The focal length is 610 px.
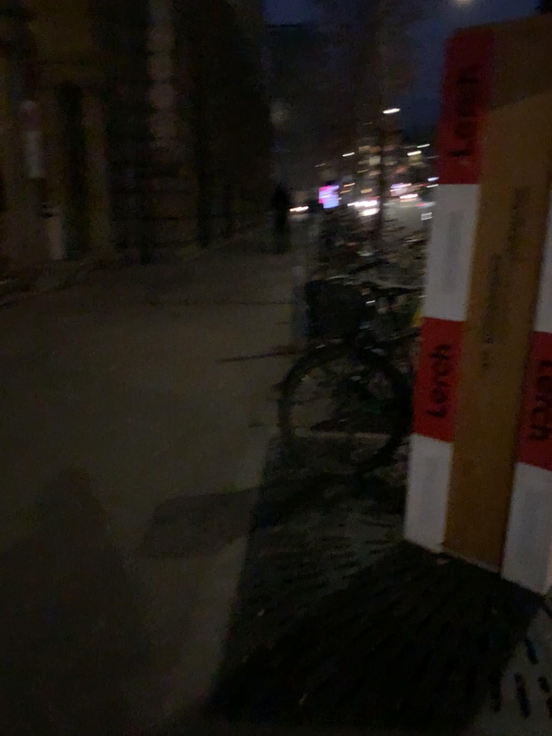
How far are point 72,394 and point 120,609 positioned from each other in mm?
2393

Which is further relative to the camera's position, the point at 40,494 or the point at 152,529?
the point at 40,494

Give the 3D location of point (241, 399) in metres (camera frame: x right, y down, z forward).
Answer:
(-0.23, 0.28, 4.26)

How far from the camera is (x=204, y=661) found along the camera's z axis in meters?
1.94

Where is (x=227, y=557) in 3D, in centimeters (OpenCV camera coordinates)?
(-20, 81, 249)

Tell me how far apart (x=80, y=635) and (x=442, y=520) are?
57.8 inches

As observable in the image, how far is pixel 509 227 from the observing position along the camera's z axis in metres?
2.18

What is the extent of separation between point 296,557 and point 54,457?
1.53 meters

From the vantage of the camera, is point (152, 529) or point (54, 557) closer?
point (54, 557)

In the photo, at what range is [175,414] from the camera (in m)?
3.97

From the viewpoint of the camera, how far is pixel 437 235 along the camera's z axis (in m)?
2.33

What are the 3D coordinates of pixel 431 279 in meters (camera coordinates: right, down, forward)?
(0.61, -0.32, 2.38)

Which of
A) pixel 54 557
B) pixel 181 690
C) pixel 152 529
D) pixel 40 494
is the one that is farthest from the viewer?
pixel 40 494

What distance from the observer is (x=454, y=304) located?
2.35 meters

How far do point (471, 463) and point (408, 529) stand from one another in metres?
0.50

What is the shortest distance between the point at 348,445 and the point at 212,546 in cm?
114

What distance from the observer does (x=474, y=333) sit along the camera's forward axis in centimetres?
233

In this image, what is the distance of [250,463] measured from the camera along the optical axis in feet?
10.9

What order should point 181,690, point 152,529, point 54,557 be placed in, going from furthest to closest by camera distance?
point 152,529, point 54,557, point 181,690

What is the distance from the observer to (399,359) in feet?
10.7

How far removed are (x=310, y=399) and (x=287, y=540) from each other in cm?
171

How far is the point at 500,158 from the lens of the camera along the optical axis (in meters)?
2.14
